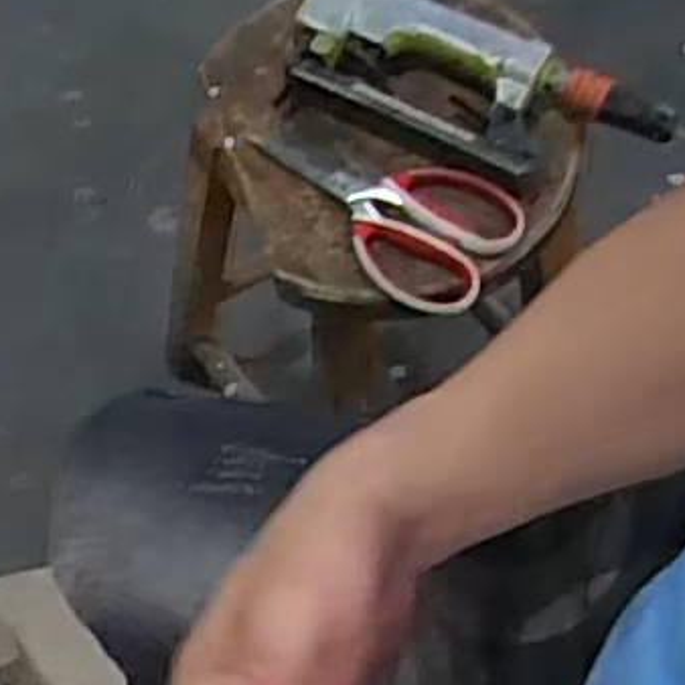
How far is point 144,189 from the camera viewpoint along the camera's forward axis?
1.303m

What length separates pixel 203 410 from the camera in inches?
26.20

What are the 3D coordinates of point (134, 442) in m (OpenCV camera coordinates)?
(-0.113, 0.054, 0.659)

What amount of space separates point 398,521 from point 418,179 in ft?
1.235

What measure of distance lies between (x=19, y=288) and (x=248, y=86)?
0.492m

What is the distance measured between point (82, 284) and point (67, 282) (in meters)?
0.015

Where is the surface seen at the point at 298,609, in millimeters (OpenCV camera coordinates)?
(-15, 90, 412)

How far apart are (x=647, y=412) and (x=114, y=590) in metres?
0.299

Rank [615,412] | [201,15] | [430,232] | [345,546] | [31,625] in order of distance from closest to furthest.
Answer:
1. [345,546]
2. [615,412]
3. [430,232]
4. [31,625]
5. [201,15]

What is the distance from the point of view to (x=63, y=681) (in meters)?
1.097

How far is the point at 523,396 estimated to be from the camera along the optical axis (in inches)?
19.17

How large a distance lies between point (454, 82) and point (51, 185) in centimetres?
60.6

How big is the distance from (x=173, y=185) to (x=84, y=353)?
0.202m

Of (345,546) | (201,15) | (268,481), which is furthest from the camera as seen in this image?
(201,15)

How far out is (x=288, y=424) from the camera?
2.185 feet

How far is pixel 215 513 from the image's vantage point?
618 mm

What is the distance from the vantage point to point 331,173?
81.6 cm

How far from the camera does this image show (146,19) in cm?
167.1

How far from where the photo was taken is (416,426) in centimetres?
48.5

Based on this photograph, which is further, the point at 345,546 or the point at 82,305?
the point at 82,305

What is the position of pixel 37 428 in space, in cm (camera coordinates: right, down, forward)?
(-31.1, 8.8, 123.5)

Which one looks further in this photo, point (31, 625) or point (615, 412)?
point (31, 625)

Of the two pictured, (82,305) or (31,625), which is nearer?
(31,625)
